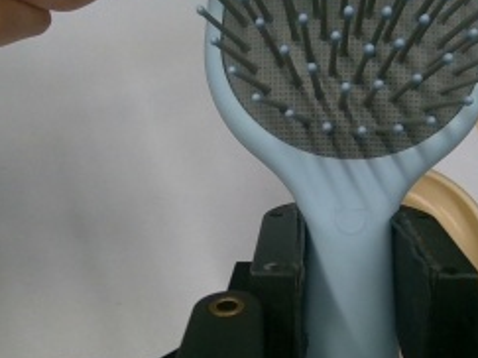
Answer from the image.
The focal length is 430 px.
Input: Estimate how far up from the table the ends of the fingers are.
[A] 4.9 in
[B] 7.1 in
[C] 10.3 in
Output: B
